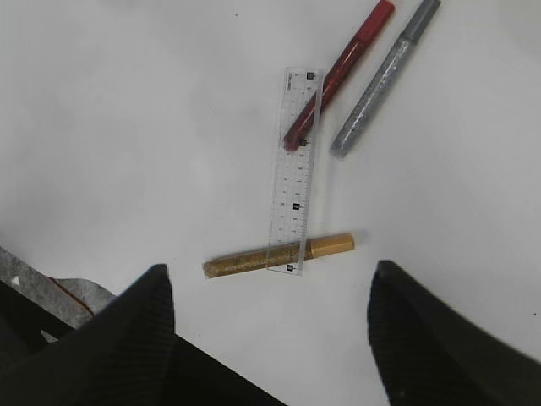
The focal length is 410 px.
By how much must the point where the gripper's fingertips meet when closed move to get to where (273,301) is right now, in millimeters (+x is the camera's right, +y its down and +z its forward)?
(2, 72, 233)

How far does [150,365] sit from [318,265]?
25.0 centimetres

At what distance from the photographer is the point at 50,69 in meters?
0.390

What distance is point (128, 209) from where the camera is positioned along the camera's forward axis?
38.3cm

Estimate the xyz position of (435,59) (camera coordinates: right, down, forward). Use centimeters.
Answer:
(11.8, -9.2, 30.2)

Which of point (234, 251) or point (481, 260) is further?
point (234, 251)

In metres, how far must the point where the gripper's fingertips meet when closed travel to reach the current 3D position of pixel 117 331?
0.048

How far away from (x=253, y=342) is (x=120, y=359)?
300mm

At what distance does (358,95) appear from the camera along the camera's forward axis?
1.041 ft

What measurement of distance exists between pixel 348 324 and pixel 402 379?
0.834ft

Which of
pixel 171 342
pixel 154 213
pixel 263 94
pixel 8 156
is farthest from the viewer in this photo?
pixel 8 156

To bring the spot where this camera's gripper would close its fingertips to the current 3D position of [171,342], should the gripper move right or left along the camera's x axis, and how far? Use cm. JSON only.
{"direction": "left", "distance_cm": 2.7}

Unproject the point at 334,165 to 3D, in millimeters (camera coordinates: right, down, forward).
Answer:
(49, -17, 328)

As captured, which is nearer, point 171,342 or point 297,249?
point 171,342

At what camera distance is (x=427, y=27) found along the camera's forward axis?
30.2cm

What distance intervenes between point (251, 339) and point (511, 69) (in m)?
0.292

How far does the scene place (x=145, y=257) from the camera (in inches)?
15.10

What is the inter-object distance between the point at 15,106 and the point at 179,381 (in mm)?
306

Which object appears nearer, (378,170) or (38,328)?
(378,170)

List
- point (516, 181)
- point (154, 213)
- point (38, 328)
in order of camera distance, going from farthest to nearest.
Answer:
1. point (38, 328)
2. point (154, 213)
3. point (516, 181)

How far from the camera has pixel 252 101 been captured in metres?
0.340

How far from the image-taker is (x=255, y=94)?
339 mm

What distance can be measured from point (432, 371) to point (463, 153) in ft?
0.837

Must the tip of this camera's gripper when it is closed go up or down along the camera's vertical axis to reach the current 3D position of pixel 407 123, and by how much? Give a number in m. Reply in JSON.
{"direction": "up", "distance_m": 0.073}

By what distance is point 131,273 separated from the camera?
1.279 ft

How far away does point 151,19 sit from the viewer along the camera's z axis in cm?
35.8

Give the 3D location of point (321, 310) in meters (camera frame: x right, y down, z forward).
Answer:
(0.041, 0.102, 0.343)
